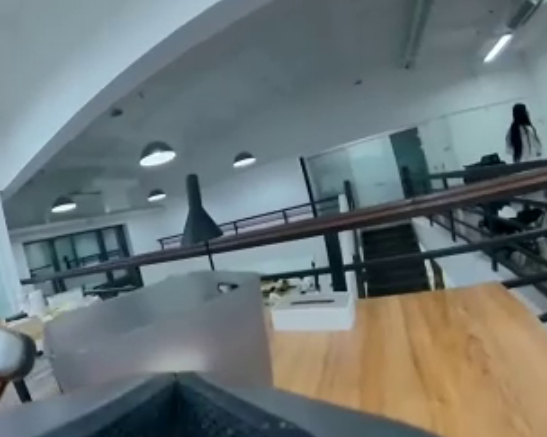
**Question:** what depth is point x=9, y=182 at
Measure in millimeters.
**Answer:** 2047 millimeters.

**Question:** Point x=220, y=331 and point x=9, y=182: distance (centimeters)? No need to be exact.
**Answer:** 330 centimeters.

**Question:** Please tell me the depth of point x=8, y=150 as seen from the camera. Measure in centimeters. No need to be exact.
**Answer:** 205 centimeters.

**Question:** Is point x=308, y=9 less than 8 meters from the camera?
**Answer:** Yes.

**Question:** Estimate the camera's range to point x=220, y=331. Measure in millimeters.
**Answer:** 374 millimeters.

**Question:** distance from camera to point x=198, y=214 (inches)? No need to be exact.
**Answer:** 31 inches.

